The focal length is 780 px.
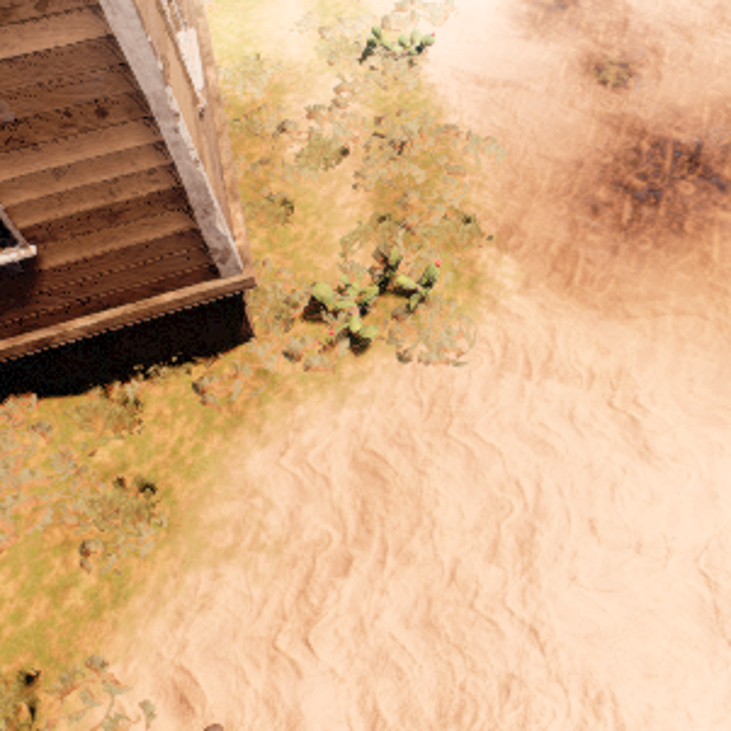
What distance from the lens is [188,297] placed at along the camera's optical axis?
668 cm

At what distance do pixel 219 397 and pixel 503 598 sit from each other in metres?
3.07

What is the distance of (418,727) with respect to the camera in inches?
215

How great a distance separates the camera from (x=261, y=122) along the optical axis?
965 cm

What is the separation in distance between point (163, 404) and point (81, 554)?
1399 mm

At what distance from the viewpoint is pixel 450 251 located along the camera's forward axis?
25.8 ft

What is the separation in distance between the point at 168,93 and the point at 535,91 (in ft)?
18.1

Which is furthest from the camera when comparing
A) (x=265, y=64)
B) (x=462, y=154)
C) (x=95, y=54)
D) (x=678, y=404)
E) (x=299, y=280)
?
(x=265, y=64)

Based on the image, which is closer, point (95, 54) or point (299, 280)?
point (95, 54)

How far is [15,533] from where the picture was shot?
666 cm

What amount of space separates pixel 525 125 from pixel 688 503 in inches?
196

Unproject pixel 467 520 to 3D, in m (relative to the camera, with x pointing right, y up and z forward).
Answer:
(0.82, -1.13, 6.18)

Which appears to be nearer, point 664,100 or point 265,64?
point 664,100

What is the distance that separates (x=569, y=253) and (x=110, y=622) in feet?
16.4

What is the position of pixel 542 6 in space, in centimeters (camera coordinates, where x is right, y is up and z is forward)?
(260, 527, 1045)

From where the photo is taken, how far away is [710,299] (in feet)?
22.7

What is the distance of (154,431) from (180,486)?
2.14 feet

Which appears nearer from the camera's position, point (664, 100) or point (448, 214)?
point (448, 214)

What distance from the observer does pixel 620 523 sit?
593 centimetres

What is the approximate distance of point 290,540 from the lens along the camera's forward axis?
639 cm

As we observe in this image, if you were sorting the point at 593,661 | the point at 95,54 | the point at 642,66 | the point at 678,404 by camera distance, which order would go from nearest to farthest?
the point at 95,54 < the point at 593,661 < the point at 678,404 < the point at 642,66

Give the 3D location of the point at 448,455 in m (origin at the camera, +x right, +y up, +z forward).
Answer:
(0.71, -0.68, 6.54)

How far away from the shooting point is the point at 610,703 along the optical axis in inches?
209
